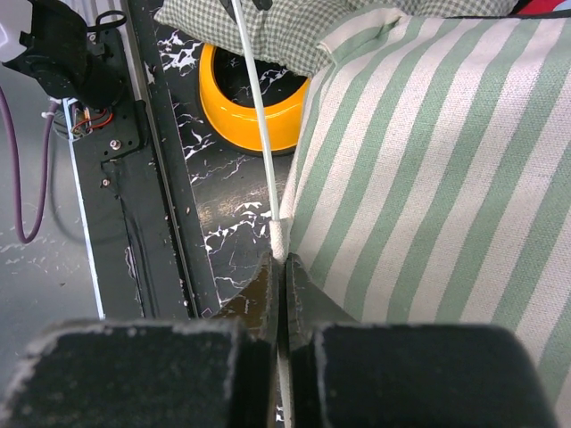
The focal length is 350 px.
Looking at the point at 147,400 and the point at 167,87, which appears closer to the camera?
the point at 147,400

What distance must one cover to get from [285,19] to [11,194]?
481 mm

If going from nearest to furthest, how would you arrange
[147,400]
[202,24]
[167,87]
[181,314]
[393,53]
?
[147,400] → [393,53] → [202,24] → [181,314] → [167,87]

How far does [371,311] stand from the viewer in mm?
140

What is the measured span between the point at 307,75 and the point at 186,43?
22.8cm

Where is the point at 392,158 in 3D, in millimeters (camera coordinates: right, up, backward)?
(40, 23, -137)

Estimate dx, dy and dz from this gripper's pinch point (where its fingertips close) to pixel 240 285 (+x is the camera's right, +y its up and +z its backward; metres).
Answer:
(-0.057, -0.063, -0.276)

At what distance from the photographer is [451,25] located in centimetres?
15.6

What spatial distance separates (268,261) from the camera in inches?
5.14

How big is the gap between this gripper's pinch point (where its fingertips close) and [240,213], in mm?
295

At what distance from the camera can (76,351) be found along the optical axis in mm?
33

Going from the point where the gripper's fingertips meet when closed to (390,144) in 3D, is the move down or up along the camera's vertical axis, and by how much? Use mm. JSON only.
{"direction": "up", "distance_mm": 48}

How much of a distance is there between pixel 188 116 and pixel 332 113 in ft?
1.212

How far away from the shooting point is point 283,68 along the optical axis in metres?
0.447

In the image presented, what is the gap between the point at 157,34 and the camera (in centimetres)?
50.1

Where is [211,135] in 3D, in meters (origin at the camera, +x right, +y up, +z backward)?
(-0.102, 0.109, -0.460)

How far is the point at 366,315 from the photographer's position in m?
0.140

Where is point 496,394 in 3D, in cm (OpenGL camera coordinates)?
(1.8, -1.6, -3.0)

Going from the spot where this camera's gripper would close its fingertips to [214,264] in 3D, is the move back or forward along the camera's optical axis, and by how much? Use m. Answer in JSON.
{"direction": "forward", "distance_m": 0.287}

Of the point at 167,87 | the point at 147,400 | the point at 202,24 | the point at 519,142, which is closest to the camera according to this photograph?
the point at 147,400

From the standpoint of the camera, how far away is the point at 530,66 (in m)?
0.121

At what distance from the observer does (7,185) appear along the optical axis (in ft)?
1.731

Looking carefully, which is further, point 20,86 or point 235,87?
point 20,86

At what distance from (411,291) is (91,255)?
467 millimetres

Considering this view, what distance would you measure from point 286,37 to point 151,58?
252 mm

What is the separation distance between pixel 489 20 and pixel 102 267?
489mm

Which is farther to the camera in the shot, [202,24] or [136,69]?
[136,69]
